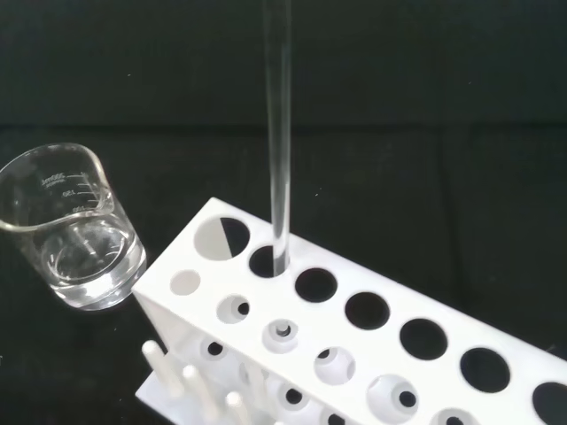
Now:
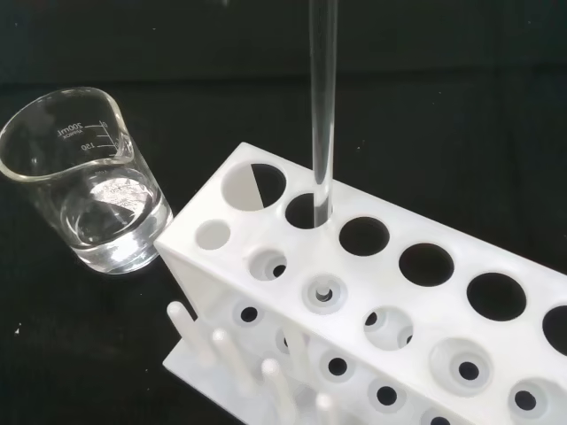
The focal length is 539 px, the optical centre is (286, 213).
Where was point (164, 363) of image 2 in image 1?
[136, 394]
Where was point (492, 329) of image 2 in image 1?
[418, 367]
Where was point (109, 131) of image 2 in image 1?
[89, 181]
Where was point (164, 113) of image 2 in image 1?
[138, 157]
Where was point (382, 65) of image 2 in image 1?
[338, 118]
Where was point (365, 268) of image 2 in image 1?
[316, 313]
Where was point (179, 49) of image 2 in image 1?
[153, 95]
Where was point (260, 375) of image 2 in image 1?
[224, 406]
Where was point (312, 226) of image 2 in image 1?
[272, 275]
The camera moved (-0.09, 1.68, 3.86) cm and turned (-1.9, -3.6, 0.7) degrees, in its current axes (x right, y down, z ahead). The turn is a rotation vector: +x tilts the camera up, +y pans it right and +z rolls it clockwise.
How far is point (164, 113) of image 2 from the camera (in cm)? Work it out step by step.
In image 1: (138, 157)
Lens distortion: small
Corrected for the turn = (138, 157) rotated by (1.9, 3.6, -0.7) degrees = (173, 141)
Parallax in y = 141 - 113 = 28 px
Pixels from centre = 141 - 213 = -72 px
Depth = (focal length * move down - pixels from centre * move ahead) / parallax = (539 * 1.68 - (-72) * 3.86) / 28 = (905.52 - (-277.92)) / 28 = 1183.44 / 28 = 42.3 cm
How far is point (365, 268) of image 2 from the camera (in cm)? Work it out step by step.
In image 1: (316, 313)
Lens distortion: small
Corrected for the turn = (316, 313) rotated by (1.9, 3.6, -0.7) degrees = (351, 295)
Parallax in y = 295 - 268 = 27 px
Pixels from centre = 295 - 213 = 82 px
Depth = (focal length * move down - pixels from centre * move ahead) / parallax = (539 * 1.68 - 82 * 3.86) / 27 = (905.52 - 316.52) / 27 = 589 / 27 = 21.8 cm
